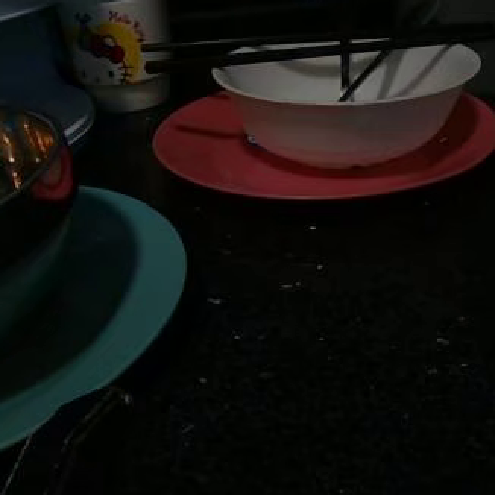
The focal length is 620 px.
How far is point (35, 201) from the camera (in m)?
0.216
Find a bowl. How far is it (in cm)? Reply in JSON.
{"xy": [394, 116], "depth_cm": 33.0}
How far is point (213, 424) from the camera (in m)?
0.221
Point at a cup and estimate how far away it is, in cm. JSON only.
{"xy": [107, 22], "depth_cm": 46.3}
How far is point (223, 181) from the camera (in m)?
0.366
